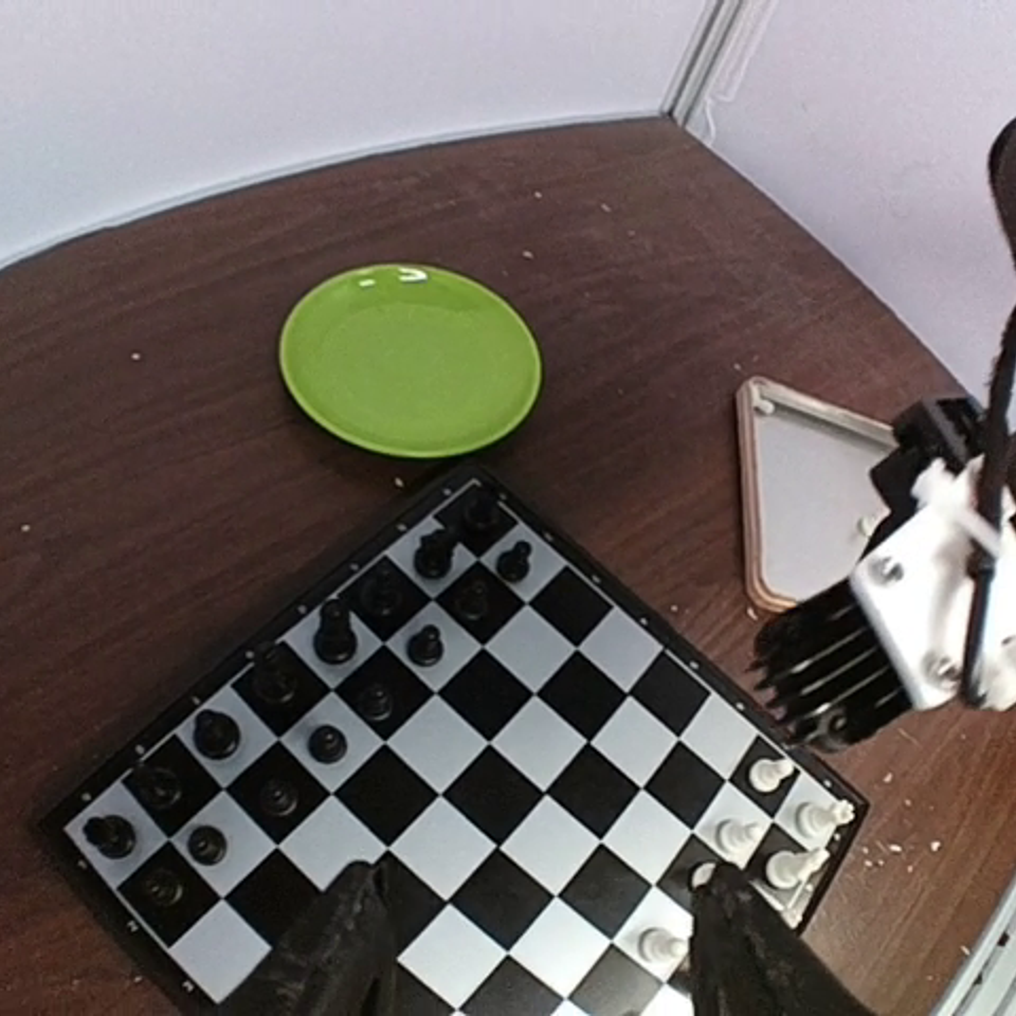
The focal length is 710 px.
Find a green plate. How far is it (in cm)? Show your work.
Location: (405, 358)
Opposite edges: (280, 360), (538, 360)
Size in pixels = 538 − 280 = 258 px
True size ≈ 15.0 cm
Depth = focal length × true size ÷ size in pixels = 710 × 15.0 ÷ 258 = 41.3 cm
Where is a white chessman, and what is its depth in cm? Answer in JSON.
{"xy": [792, 868], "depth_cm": 29.5}
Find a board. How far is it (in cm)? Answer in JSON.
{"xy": [547, 782], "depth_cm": 29.4}
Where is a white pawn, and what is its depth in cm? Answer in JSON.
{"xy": [815, 820], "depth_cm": 30.8}
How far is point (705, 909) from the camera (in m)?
0.086
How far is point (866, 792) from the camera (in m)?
0.347
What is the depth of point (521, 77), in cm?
57.4
